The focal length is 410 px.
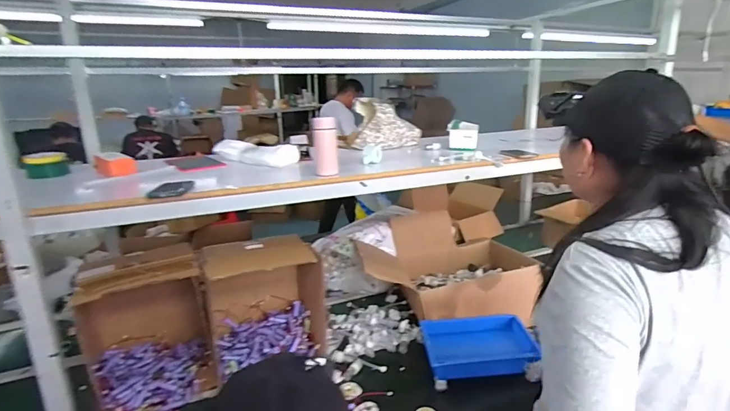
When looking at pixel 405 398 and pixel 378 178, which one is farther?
pixel 378 178

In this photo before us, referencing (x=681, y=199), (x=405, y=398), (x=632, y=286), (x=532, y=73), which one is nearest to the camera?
(x=632, y=286)

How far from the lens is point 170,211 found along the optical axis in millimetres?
1106

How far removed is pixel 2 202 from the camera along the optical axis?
2.902ft

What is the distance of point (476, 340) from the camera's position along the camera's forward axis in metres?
1.18

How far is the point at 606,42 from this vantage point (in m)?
1.80

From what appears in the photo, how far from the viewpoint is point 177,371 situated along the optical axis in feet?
3.83

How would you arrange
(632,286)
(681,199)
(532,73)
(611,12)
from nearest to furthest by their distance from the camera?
1. (632,286)
2. (681,199)
3. (611,12)
4. (532,73)

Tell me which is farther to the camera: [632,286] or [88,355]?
[88,355]

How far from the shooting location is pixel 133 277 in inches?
41.93

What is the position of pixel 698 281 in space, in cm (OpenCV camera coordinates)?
(45.9, 10.4, 53.0)

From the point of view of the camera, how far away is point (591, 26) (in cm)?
178.9

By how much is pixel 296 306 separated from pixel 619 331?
973 millimetres

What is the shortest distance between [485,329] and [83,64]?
161.5 centimetres

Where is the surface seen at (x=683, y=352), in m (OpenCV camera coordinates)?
(0.434, 0.200, 0.528)

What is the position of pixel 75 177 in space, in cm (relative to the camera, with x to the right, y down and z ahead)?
(-105.2, -10.4, 156.1)

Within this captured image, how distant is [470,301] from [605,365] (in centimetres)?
76.7

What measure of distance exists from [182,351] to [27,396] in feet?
1.48

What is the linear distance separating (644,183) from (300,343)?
97.9 centimetres

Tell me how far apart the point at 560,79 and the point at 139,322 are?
216.1 cm

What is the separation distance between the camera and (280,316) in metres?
1.28

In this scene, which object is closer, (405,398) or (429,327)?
(405,398)

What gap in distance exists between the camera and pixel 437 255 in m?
1.65
